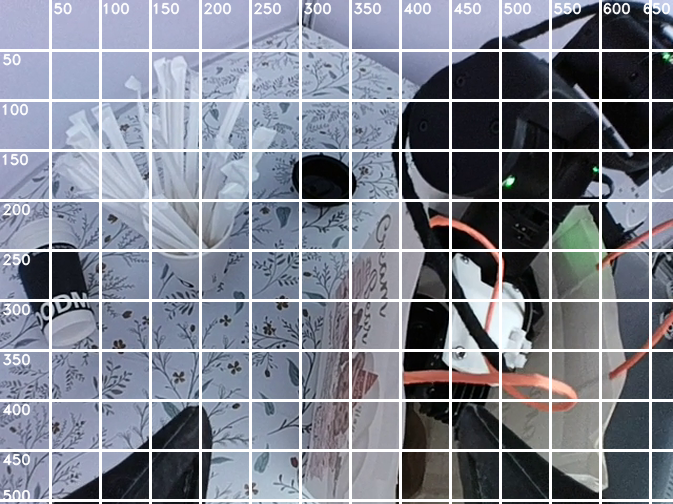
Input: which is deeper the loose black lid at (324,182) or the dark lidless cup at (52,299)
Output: the loose black lid
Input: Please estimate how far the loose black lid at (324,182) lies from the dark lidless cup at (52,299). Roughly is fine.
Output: around 38 centimetres
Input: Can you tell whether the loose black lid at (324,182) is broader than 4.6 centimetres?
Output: yes
